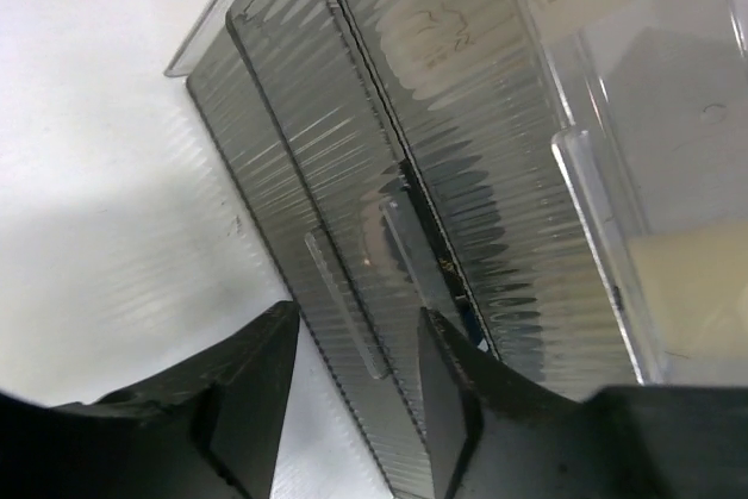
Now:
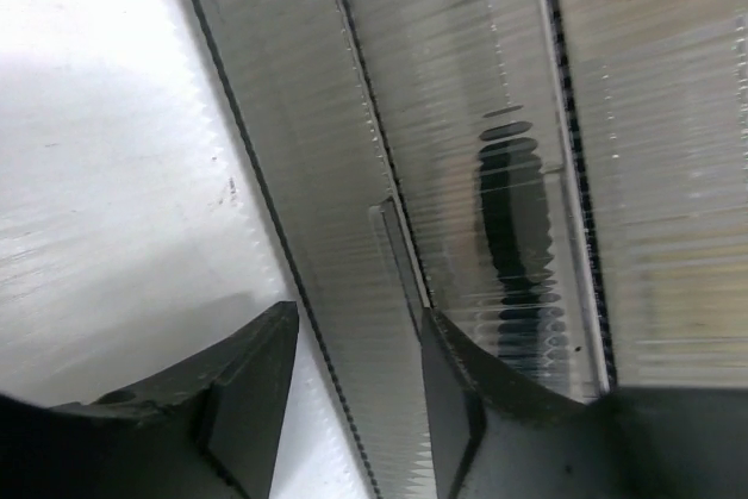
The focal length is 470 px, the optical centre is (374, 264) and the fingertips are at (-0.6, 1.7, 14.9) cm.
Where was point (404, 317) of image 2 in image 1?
[348, 318]
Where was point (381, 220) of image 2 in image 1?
[314, 243]
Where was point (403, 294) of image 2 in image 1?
[343, 300]
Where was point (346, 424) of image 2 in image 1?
[345, 405]
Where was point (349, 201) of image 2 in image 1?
[297, 230]
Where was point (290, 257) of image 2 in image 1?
[282, 273]
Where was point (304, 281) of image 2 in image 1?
[293, 291]
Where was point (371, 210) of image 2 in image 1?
[307, 235]
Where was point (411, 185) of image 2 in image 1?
[329, 216]
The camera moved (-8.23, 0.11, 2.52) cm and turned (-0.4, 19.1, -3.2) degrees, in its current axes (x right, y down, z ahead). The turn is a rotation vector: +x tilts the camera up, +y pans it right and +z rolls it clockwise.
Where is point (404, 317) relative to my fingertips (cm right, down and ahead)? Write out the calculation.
Match in image 1: (348, 318)
Lens distortion: small
Without the rotation = (348, 318) rotated by (0.4, -19.1, 3.2) degrees = (178, 313)
Shift in x = 178 - 404 = -226 px
Pixels from centre = 178 - 374 = -196 px
Depth = (focal length * move right - pixels from centre * move ahead) / shift = (470 * (-8.23) - (-196) * 2.52) / (-226) = (-3868.1 - (-493.92)) / (-226) = -3374.18 / (-226) = 14.9 cm
Right of the camera = (x - centre x) * depth / focal length = (404 - 374) * 14.9 / 470 = 1.0 cm
Down from the camera = (y - centre y) * depth / focal length = (317 - 264) * 14.9 / 470 = 1.7 cm
Offset = (right, down, depth) - fingertips = (1.0, 1.7, 14.9) - (-0.6, 1.7, 14.9) = (1.6, 0.0, 0.0) cm
Would closing now pinch that exact spot? yes
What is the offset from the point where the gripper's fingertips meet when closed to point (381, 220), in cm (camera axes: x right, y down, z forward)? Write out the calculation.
Match in image 1: (314, 243)
Lens distortion: small
Without the rotation = (314, 243) rotated by (0.4, -19.1, 3.2) degrees = (143, 229)
Shift in x = 143 - 381 = -238 px
Pixels from centre = 143 - 374 = -231 px
Depth = (focal length * move right - pixels from centre * move ahead) / shift = (470 * (-8.23) - (-231) * 2.52) / (-238) = (-3868.1 - (-582.12)) / (-238) = -3285.98 / (-238) = 13.8 cm
Right of the camera = (x - centre x) * depth / focal length = (381 - 374) * 13.8 / 470 = 0.2 cm
Down from the camera = (y - centre y) * depth / focal length = (220 - 264) * 13.8 / 470 = -1.3 cm
Offset = (right, down, depth) - fingertips = (0.2, -1.3, 13.8) - (-0.6, 1.7, 14.9) = (0.8, -3.0, -1.1) cm
Would closing now pinch that exact spot? no
